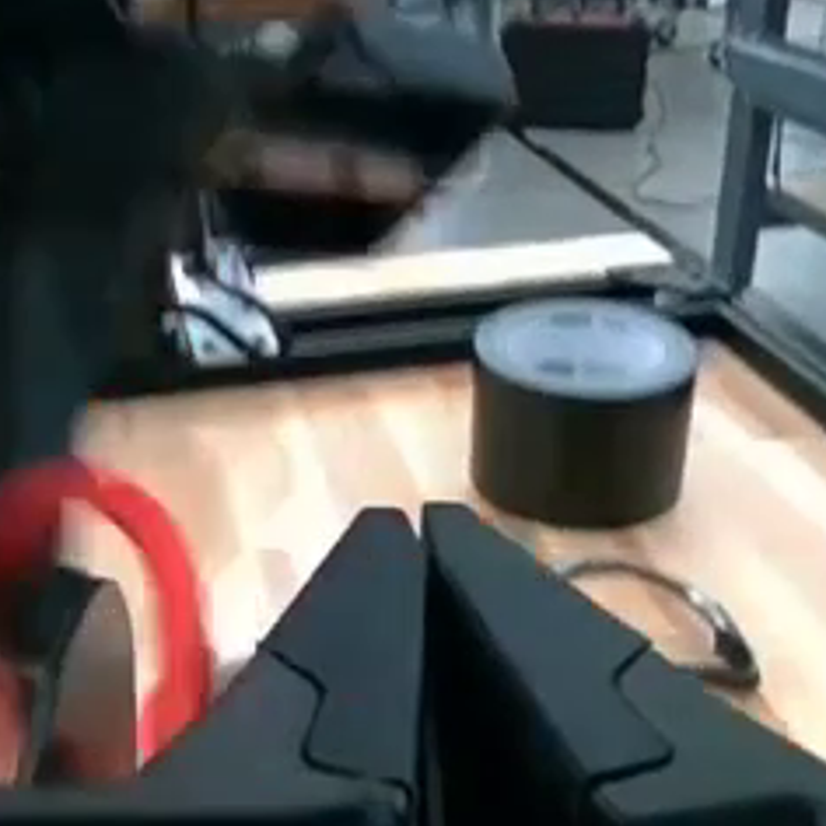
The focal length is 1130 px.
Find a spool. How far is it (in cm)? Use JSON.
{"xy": [586, 365], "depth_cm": 52.7}
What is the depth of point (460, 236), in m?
3.08
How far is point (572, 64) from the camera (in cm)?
378.0
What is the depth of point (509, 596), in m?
0.08
